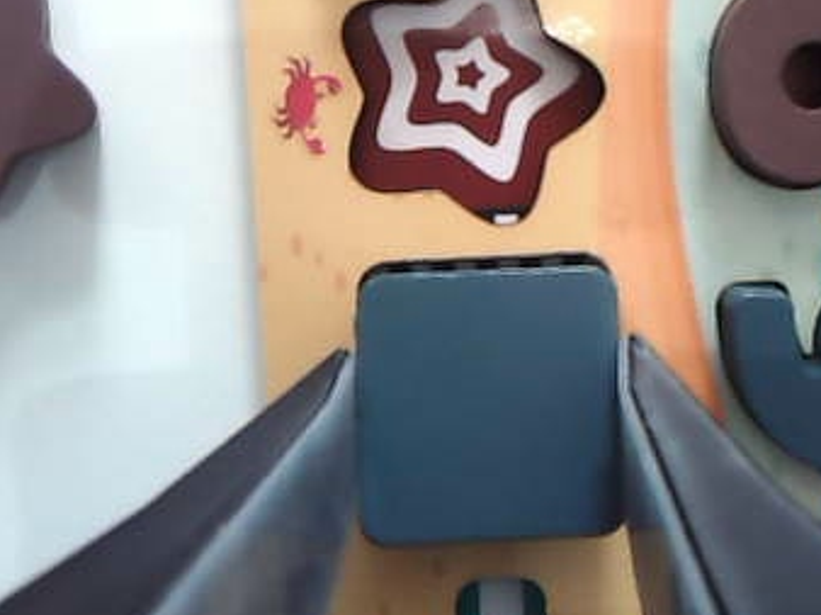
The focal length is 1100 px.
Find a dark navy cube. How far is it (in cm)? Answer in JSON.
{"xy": [487, 414], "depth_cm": 11.0}
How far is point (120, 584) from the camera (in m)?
0.069
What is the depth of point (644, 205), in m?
0.152
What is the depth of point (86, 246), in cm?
15.2
